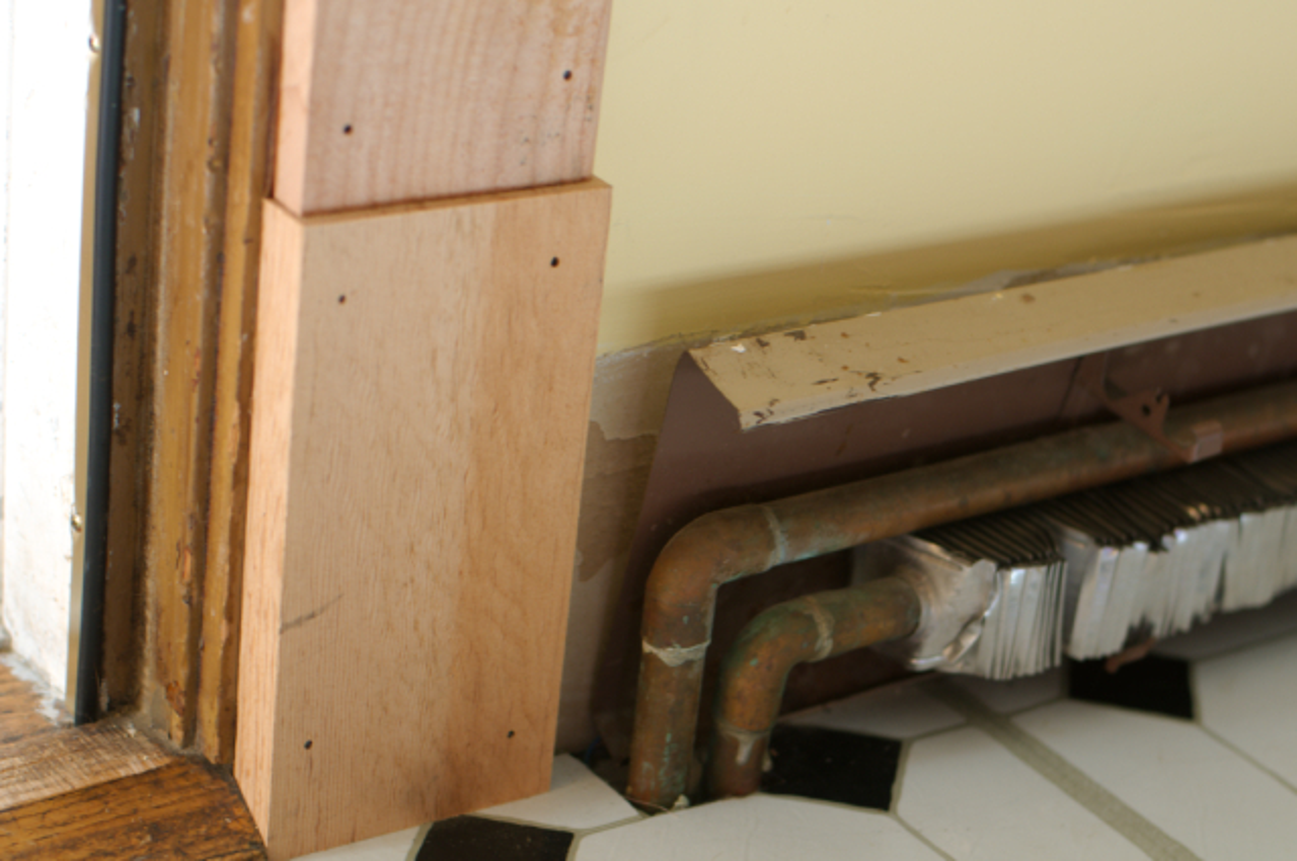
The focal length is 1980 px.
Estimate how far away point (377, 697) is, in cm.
77.6
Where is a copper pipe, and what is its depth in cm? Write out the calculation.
Pixel: (785, 653)
Edge pixels: (708, 772), (886, 578)
Span in pixels = √((886 − 708)² + (772 − 578)²) = 263 px
Real span ≈ 11.3 cm
Depth = focal length × real span ÷ span in pixels = 1980 × 11.3 ÷ 263 = 85.1 cm
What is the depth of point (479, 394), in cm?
74.1
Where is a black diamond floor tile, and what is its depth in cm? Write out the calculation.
Pixel: (831, 766)
Edge pixels: (771, 758), (894, 774)
Span in pixels = √((894 − 771)² + (774 − 758)²) = 124 px
Real span ≈ 5.6 cm
Depth = focal length × real span ÷ span in pixels = 1980 × 5.6 ÷ 124 = 89.4 cm
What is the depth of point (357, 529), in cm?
73.9
